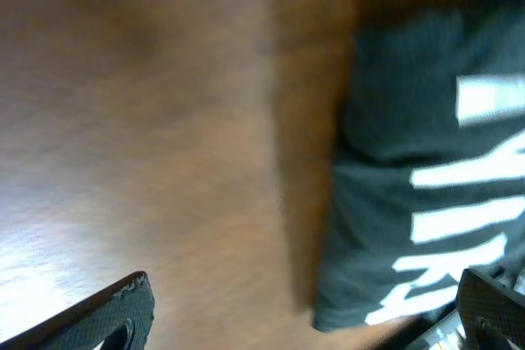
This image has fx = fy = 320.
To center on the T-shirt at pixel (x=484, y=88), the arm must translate right.
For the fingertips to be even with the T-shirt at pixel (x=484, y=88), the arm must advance 67 millimetres.
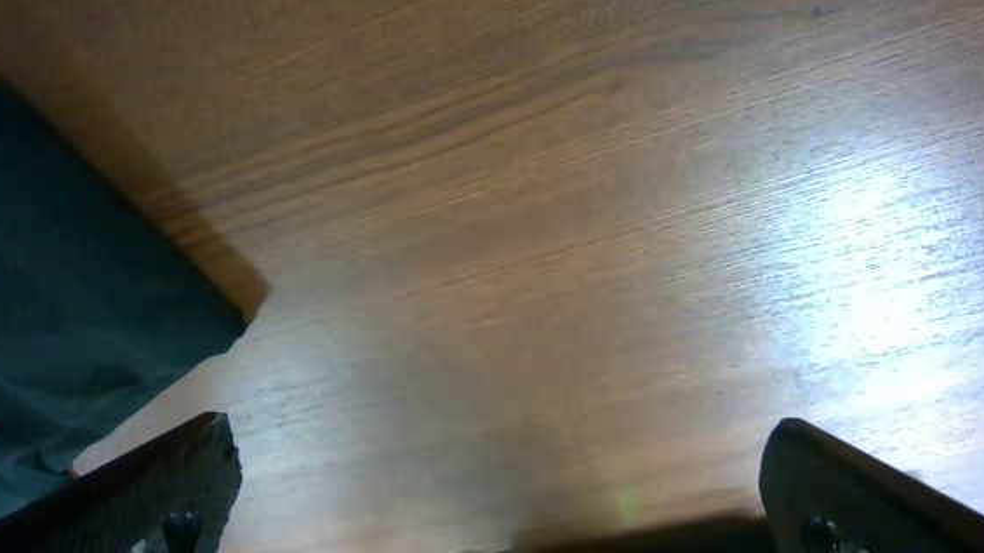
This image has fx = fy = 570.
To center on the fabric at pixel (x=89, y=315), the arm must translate left.
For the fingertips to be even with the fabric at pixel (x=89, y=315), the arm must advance 197 millimetres.
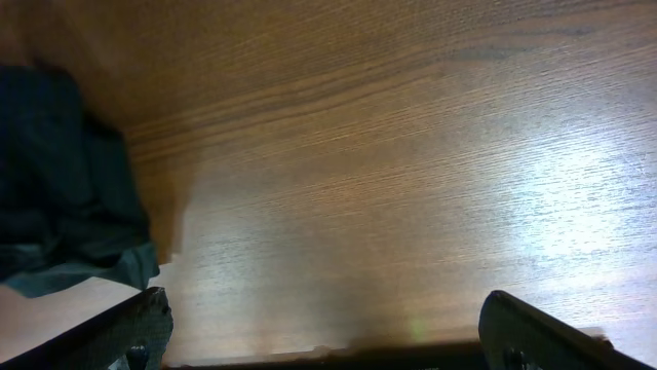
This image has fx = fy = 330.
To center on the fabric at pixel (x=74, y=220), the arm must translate left.
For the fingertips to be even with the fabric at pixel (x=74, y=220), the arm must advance 200 millimetres.
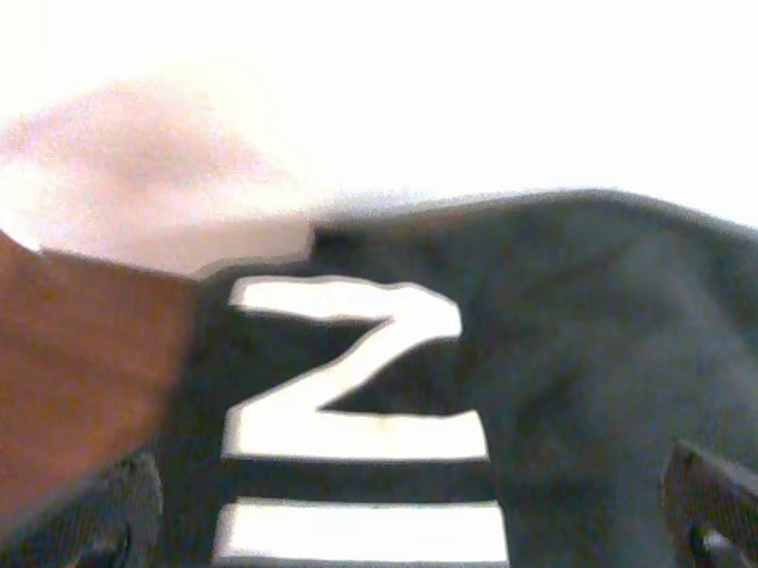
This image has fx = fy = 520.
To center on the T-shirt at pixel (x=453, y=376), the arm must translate right.
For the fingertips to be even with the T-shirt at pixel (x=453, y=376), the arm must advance 65 millimetres.
